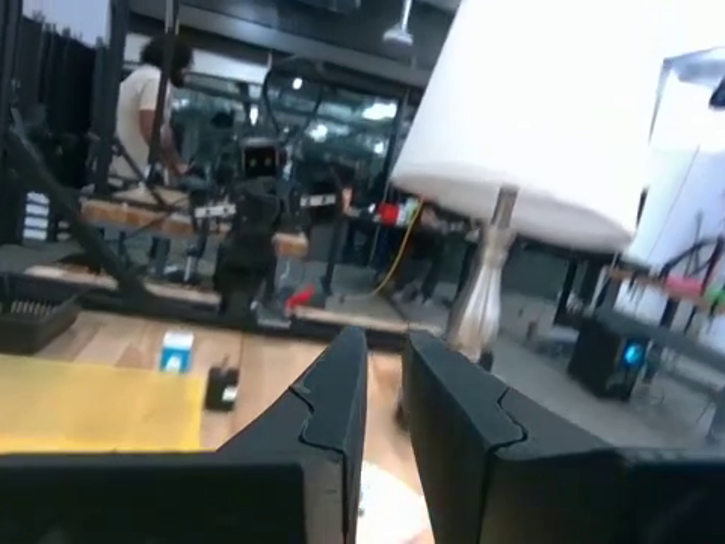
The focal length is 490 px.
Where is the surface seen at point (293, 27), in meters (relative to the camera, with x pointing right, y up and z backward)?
(-0.627, 2.213, -4.429)

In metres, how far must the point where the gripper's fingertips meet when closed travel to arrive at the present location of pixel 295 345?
0.659

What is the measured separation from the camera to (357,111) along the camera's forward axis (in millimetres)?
4465

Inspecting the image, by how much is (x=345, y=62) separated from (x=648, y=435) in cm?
368.3

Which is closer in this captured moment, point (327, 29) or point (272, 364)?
point (272, 364)

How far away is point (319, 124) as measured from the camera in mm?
4505

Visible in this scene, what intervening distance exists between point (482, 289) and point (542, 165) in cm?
17.0

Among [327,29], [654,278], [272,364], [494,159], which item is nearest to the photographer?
[494,159]

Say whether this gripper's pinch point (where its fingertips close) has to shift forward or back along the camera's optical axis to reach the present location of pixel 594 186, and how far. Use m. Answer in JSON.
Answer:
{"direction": "forward", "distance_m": 0.314}

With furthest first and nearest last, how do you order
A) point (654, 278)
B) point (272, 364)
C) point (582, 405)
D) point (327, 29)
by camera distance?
point (327, 29) → point (654, 278) → point (582, 405) → point (272, 364)

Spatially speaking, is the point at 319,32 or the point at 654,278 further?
the point at 319,32

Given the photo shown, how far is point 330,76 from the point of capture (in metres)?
4.447

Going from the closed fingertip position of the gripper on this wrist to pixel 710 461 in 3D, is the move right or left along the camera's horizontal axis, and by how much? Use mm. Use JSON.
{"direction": "right", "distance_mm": 19}

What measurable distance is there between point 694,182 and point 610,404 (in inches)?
80.05

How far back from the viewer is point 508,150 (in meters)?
0.423

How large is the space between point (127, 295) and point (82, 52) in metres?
3.147

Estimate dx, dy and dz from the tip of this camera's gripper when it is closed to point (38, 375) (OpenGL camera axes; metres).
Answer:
(-0.274, -0.067, -0.285)

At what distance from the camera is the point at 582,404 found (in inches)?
122.83

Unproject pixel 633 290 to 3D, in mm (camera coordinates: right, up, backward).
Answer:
(2027, -140, -3747)

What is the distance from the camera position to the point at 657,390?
3426 mm

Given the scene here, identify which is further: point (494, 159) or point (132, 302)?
point (132, 302)

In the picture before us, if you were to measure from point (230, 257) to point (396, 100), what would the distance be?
13.064 ft

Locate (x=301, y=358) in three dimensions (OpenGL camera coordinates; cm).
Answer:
(-8.8, -12.3, -70.2)

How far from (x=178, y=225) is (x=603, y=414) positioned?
8.799ft

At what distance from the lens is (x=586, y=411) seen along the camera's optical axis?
2.995 metres

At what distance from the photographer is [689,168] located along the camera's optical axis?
13.141 ft

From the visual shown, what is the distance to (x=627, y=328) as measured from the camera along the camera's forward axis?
133.37 inches
